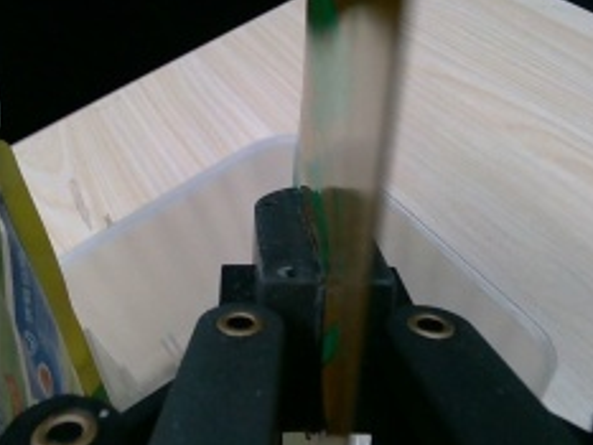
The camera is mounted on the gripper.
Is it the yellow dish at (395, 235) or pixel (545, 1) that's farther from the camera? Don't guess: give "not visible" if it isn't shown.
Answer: not visible
Point to the bin. Don't guess: give "not visible" if it isn't shown.
Answer: (217, 204)
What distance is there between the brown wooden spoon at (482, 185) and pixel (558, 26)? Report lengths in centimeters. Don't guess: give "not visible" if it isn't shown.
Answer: not visible
Distance, pixel (156, 115) to pixel (215, 423)? Report lengths in centimeters.
Answer: Around 34.4 centimetres.
